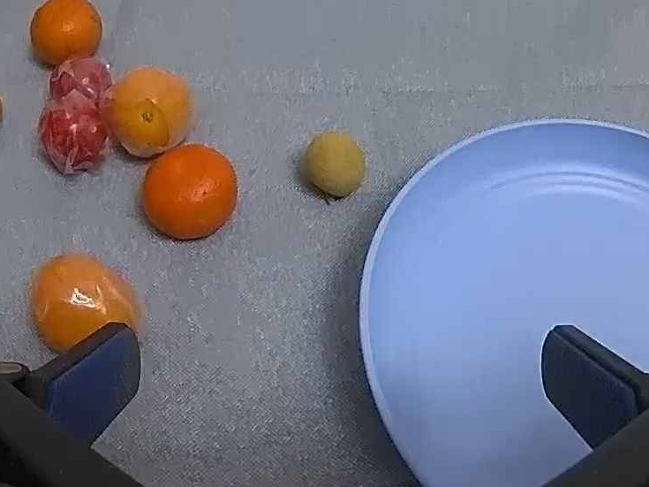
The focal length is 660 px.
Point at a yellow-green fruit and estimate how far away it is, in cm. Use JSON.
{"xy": [331, 159], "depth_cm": 27.8}
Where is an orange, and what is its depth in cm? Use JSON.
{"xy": [189, 186], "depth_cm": 25.5}
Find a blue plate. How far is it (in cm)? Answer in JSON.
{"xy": [611, 231], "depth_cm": 27.2}
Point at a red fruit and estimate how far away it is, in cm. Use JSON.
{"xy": [71, 123], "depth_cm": 27.1}
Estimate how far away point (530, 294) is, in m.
0.251
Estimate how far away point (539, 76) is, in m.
0.349
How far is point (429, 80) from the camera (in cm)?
34.0
